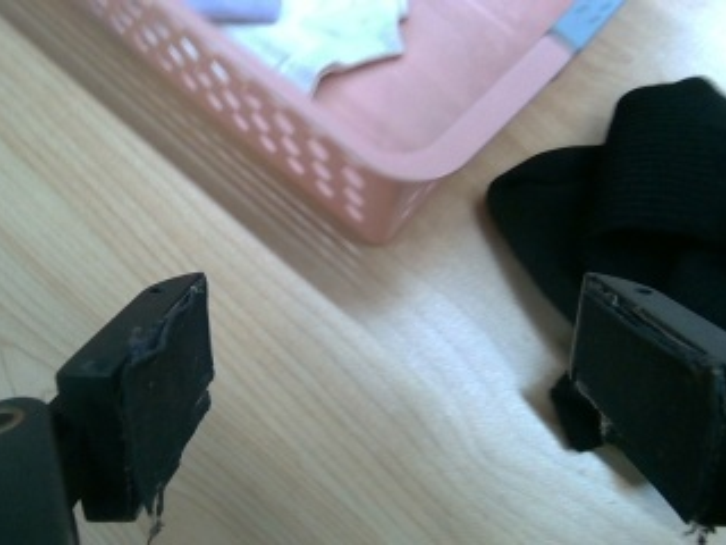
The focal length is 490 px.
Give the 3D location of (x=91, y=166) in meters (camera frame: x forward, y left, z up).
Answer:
(0.214, 0.120, 0.047)

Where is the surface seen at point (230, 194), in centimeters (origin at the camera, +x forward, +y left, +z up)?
(21.2, 5.8, 3.4)

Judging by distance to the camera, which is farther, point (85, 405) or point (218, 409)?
point (218, 409)

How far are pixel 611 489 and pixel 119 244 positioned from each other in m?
0.22

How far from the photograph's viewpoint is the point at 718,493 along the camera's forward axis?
0.07 m

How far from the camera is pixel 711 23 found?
244 mm

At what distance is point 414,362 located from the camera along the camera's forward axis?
195 mm

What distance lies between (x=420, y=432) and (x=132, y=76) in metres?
0.20

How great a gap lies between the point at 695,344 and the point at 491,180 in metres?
0.16

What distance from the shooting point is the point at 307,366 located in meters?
0.19

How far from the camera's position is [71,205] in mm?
208

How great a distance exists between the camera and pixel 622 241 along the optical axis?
18.0 cm

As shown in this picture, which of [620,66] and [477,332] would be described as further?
[620,66]

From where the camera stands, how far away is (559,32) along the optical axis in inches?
5.48

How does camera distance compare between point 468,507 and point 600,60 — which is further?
point 600,60

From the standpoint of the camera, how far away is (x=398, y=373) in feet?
0.64

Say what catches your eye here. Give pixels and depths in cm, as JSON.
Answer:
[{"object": "basket", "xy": [368, 214], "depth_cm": 17.7}, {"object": "black sock", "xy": [686, 194], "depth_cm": 17.6}]
